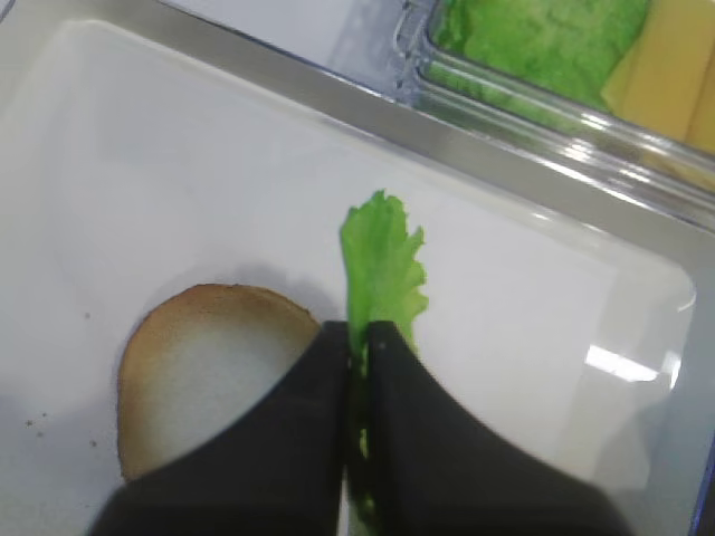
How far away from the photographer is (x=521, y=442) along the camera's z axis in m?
0.252

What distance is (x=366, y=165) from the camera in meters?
0.275

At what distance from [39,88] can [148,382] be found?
15.8 centimetres

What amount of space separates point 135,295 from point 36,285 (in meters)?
0.043

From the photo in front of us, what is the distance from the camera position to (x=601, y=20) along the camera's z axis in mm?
262

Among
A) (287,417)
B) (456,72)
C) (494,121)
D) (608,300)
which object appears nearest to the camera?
(287,417)

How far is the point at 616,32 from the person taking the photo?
26.4 cm

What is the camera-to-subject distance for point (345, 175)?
0.273 m

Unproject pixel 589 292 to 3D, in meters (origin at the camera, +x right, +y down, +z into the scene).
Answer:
(0.113, 0.020, 0.270)

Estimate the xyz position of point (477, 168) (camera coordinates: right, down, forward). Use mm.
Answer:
(58, -41, 271)

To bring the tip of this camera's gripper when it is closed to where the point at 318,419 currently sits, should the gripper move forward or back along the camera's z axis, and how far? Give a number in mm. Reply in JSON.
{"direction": "back", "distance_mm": 45}

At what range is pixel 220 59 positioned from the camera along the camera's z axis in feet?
0.893

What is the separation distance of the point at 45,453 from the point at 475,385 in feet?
0.622

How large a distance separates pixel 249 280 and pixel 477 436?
197 millimetres

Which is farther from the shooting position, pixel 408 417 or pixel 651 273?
pixel 651 273

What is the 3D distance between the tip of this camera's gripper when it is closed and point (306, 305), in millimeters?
137

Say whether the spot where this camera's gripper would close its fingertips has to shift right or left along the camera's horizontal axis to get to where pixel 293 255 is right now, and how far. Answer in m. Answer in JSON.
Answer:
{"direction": "left", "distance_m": 0.032}

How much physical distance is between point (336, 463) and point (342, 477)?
0.061 feet

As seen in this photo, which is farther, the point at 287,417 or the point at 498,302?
the point at 498,302

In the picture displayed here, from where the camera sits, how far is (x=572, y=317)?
0.267 meters

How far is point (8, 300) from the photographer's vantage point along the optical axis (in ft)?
0.803

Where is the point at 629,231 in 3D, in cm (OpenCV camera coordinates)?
(13.0, -0.9, 26.6)

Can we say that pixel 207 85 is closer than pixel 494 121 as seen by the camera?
No

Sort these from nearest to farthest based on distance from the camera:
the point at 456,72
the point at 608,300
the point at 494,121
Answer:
the point at 456,72, the point at 494,121, the point at 608,300

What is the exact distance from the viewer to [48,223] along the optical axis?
0.254 meters

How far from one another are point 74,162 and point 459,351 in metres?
0.204

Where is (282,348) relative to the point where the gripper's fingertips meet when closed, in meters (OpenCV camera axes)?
(-0.032, 0.016, 0.104)
